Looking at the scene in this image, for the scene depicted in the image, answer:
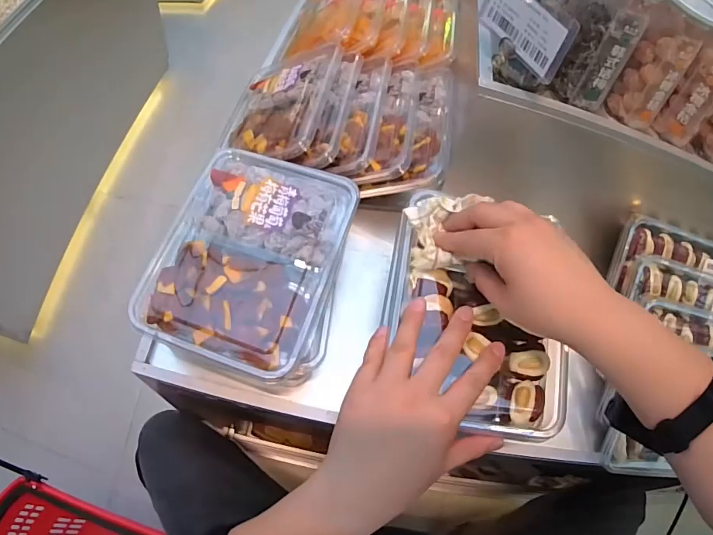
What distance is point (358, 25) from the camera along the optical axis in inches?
24.78

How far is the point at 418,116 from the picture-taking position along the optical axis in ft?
1.84

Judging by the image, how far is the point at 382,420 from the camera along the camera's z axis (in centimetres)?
31.2

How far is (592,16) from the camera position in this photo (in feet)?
1.11

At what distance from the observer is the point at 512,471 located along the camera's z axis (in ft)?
2.87

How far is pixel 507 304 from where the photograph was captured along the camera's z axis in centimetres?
33.4

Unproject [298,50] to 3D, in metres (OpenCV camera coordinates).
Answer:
(-0.083, -0.320, 0.649)

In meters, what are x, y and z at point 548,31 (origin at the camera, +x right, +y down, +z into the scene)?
(0.159, -0.194, 0.336)

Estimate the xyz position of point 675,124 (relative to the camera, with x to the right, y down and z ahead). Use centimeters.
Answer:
(32.5, -14.6, 39.0)

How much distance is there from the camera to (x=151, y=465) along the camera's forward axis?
56.7 cm

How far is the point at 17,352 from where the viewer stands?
103.3 cm

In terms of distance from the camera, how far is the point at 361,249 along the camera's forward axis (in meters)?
0.55
